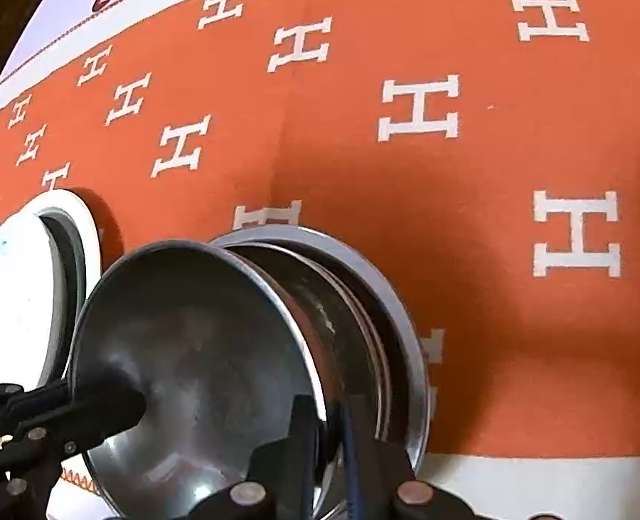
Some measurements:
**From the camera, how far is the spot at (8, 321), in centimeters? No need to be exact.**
32 cm

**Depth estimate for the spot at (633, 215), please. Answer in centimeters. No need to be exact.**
18 cm

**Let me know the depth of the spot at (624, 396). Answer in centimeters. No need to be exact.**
16 cm

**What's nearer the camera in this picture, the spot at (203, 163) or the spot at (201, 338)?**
The spot at (201, 338)

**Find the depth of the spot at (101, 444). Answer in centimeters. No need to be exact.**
14 cm

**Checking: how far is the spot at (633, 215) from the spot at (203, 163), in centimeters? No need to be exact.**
27 cm

